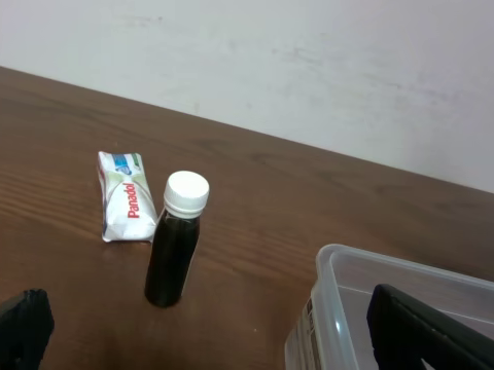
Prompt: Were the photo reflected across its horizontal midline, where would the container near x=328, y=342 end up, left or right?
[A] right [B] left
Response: [A] right

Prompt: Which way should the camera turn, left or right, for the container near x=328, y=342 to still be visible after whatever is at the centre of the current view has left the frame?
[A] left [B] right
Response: [B] right

